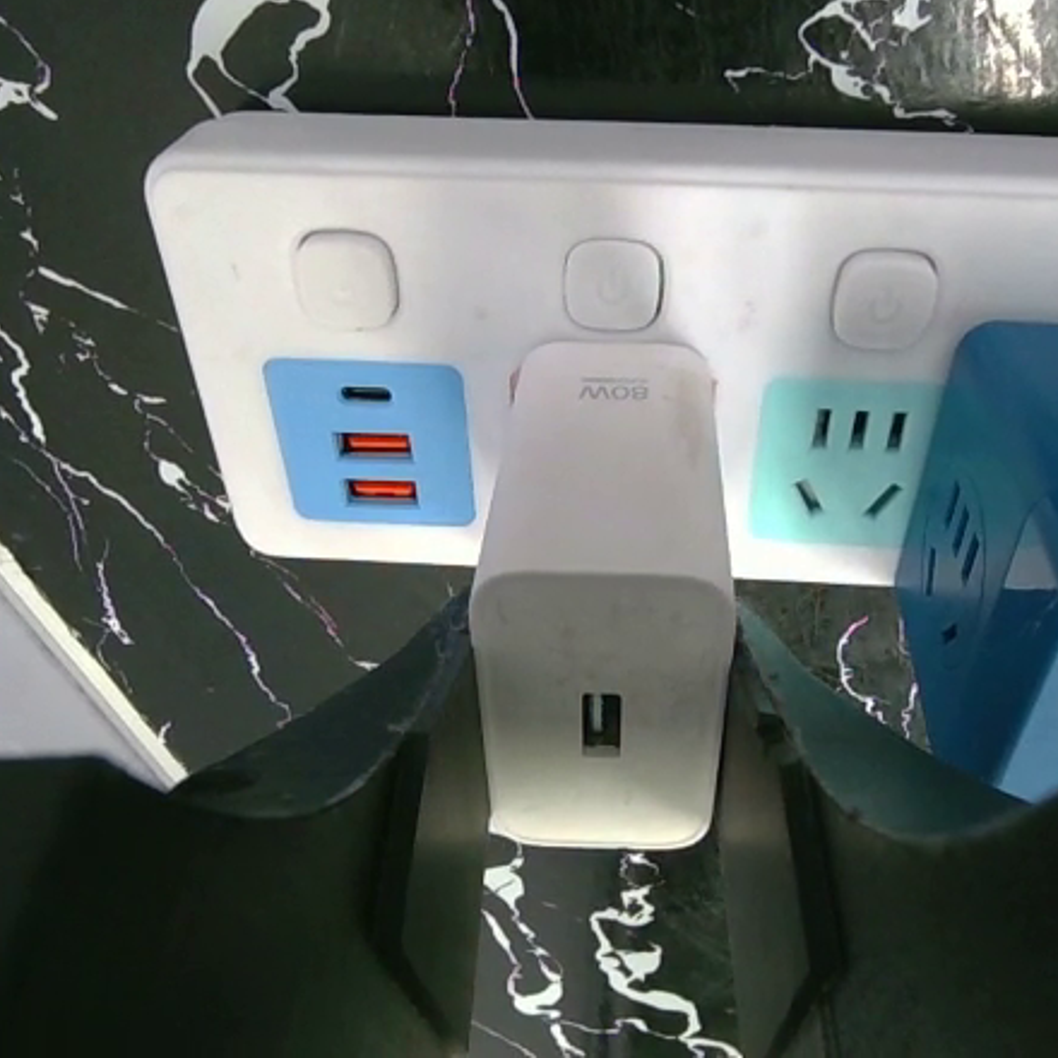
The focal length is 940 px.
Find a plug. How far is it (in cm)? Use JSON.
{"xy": [604, 599], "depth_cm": 10.8}
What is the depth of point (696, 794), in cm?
12.4
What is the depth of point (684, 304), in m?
0.146
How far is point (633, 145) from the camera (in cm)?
14.0
